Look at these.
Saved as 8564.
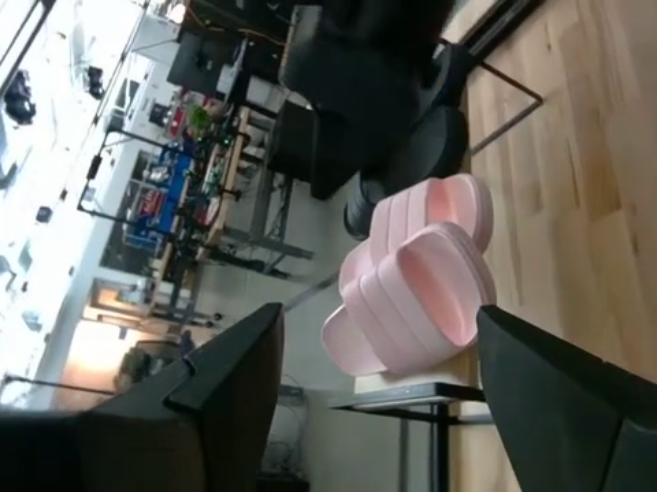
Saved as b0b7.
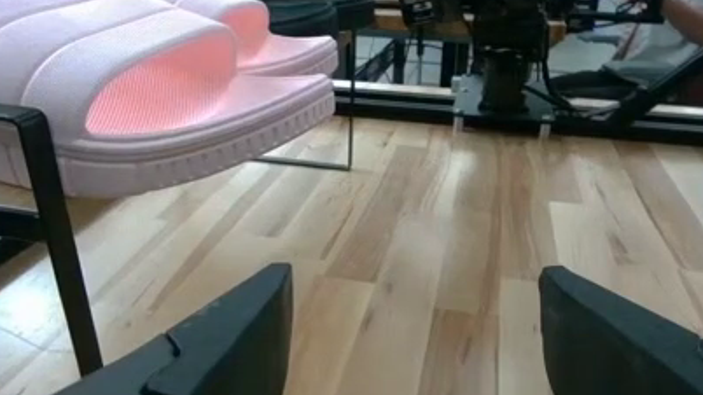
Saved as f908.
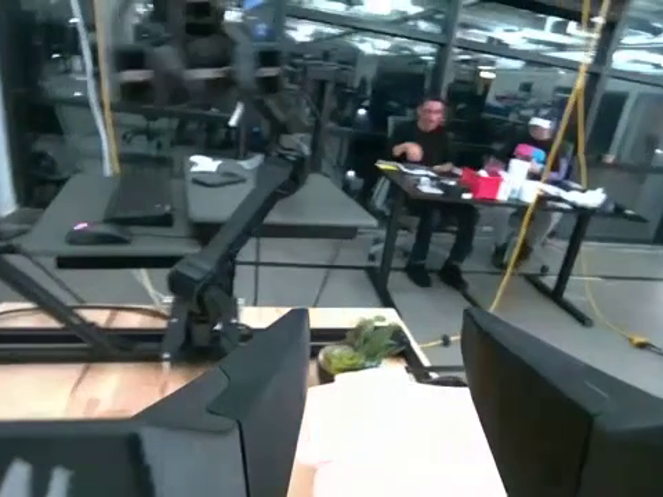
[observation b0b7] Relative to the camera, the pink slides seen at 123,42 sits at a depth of 20 centimeters.
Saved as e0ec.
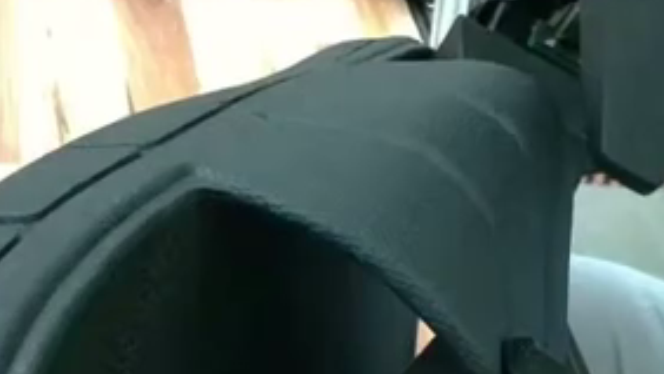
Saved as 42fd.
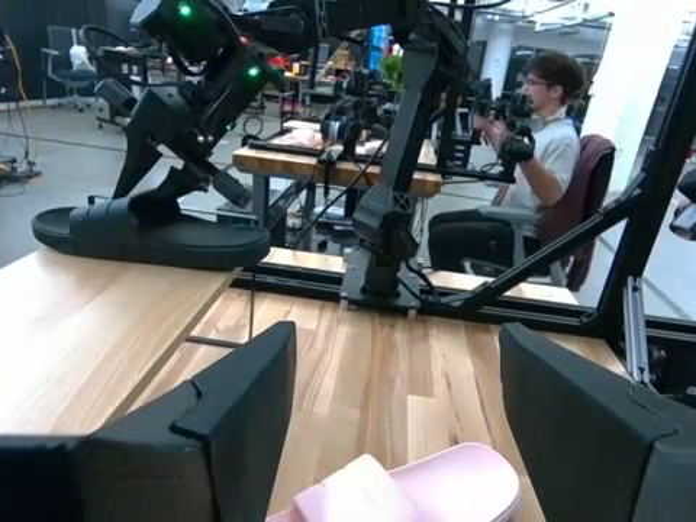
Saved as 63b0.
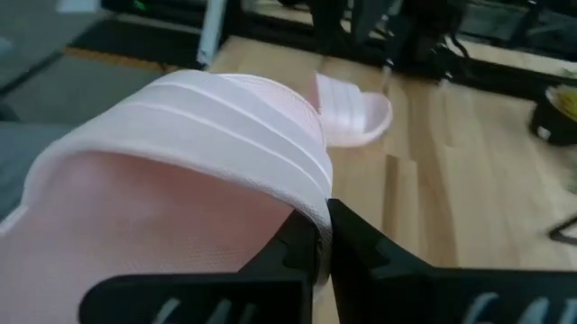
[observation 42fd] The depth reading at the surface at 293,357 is 10 centimeters.
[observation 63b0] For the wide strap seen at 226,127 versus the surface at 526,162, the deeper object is the surface at 526,162.
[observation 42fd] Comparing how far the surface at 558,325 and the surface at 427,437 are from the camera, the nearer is the surface at 427,437.
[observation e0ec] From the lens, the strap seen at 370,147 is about 11 centimeters away.
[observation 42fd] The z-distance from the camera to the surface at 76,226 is 47 centimeters.
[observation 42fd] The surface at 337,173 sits 178 centimeters from the camera.
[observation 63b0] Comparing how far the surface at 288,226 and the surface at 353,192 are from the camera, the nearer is the surface at 288,226.
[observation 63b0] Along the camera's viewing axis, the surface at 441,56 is 53 centimeters out.
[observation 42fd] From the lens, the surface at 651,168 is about 64 centimeters away.
